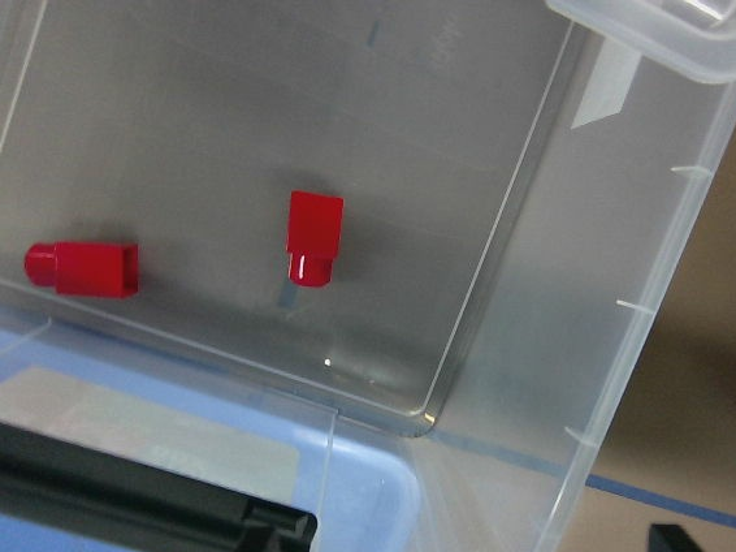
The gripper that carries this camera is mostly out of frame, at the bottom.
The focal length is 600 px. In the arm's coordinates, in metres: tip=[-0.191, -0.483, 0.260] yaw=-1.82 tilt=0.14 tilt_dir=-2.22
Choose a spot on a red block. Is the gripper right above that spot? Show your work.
Red block: at (96, 270)
Where the gripper would land: (390, 341)
Gap right in the picture ≈ -0.169 m
Gap up in the picture ≈ 0.054 m
Picture right, in the arm's axes = (cos(yaw), sin(yaw)) = (cos(-1.82), sin(-1.82)) = (-0.247, -0.969)
Picture up, in the arm's axes = (-sin(yaw), cos(yaw)) = (0.969, -0.247)
Move = gap right × picture right + gap up × picture up = -0.169 × (-0.247, -0.969) + 0.054 × (0.969, -0.247) = (0.094, 0.150) m
New position = tip + move = (-0.191, -0.483) + (0.094, 0.150) = (-0.097, -0.333) m
Length of the move = √(0.094² + 0.150²) = 0.177 m
Lined up (within 0.02 m)? 0.177 ≥ 0.02, so no
